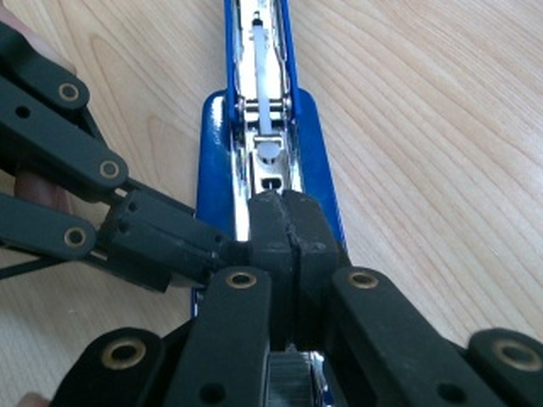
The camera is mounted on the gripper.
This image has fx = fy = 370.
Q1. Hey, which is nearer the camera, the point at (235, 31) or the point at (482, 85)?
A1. The point at (235, 31)

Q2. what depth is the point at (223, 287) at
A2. ~2.7 in

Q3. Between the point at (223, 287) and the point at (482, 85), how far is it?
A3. ~6.8 in

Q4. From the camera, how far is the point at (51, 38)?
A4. ~6.9 in

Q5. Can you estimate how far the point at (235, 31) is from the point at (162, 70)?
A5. ~2.0 in

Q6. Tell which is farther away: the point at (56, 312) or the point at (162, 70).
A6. The point at (162, 70)

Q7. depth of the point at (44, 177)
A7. ~3.9 in

